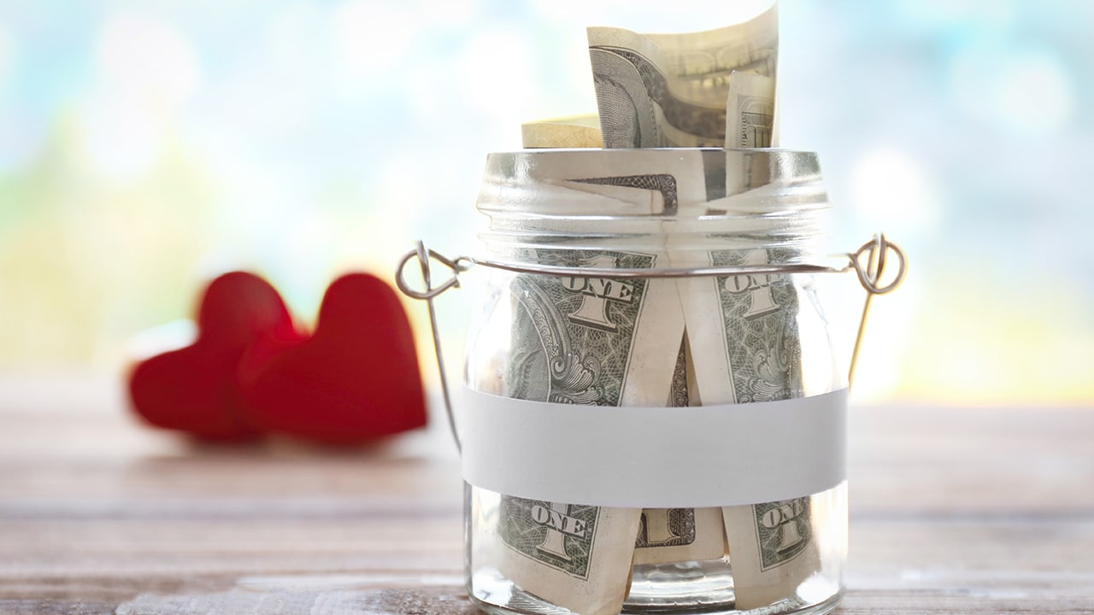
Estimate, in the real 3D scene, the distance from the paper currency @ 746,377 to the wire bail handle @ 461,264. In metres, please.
Around 0.082 m.
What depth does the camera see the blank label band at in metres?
Around 0.299 m.
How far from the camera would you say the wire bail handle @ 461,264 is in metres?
Around 0.362 m.
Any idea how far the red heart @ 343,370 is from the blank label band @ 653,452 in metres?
Around 0.210 m.
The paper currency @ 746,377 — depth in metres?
Around 0.305 m.
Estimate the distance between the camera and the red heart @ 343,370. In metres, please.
Around 0.493 m.
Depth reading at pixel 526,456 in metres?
Around 0.309 m.
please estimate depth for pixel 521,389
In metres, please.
Around 0.313 m.
